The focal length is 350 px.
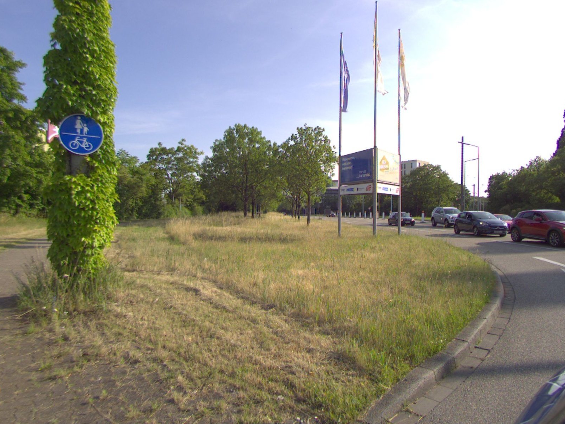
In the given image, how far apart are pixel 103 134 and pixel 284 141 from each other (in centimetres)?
3013

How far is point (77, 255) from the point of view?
974 centimetres

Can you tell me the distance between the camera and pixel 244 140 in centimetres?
4095

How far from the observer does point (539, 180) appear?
57.6 m

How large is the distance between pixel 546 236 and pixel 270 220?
24.2 metres

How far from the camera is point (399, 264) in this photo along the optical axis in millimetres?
8328

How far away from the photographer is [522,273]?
28.0ft

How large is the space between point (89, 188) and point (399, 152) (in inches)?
1033

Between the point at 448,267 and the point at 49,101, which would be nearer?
the point at 49,101

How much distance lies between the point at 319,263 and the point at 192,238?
264 inches

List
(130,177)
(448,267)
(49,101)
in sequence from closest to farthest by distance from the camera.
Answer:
(49,101) < (448,267) < (130,177)

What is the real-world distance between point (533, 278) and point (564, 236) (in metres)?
8.84

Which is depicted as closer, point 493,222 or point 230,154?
point 493,222

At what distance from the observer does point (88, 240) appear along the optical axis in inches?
586

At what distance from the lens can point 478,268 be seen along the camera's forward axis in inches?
309

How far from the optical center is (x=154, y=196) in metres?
45.9

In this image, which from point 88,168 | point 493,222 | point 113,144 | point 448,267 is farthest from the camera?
point 88,168

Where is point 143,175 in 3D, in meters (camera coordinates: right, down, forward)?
(-16.32, -4.16, 40.92)

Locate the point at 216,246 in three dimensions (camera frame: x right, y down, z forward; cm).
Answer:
(-205, 102, 1087)

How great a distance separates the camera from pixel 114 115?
5.66m

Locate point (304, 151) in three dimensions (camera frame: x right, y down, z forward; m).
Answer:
(2.05, -5.60, 33.60)

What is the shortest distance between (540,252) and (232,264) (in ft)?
36.6
